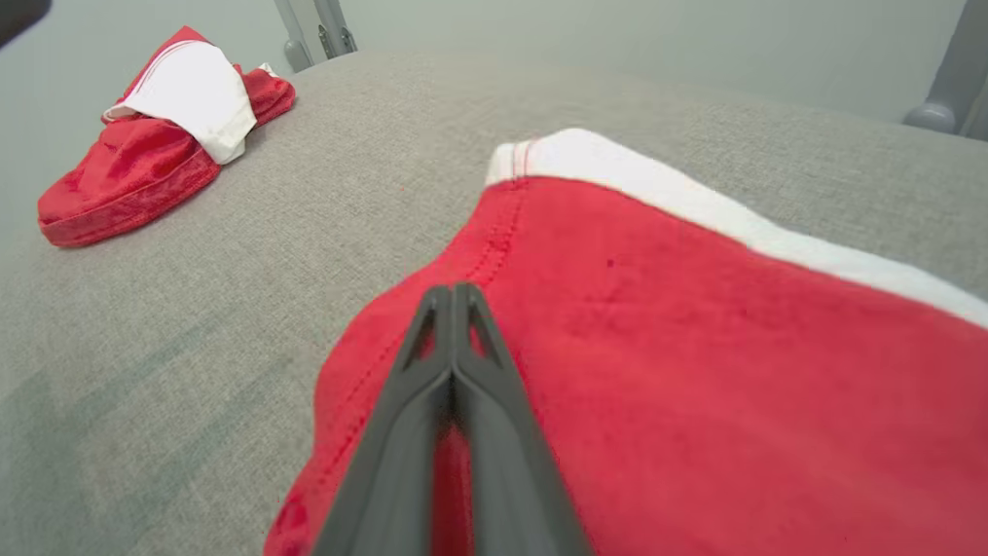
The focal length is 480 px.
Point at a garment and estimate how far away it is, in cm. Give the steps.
Position in the image: (186, 113)
Endpoints: (52, 243), (237, 65)
Apparent size = √((237 − 52)² + (243 − 65)²) = 257 px
Actual size ≈ 17.1 cm
Depth = focal length × actual size / apparent size = 480 × 17.1 / 257 = 31.9 cm
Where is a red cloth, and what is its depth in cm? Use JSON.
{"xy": [143, 169], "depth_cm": 30.5}
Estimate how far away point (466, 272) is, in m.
0.12
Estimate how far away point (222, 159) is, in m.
0.33
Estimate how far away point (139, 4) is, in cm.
79.4
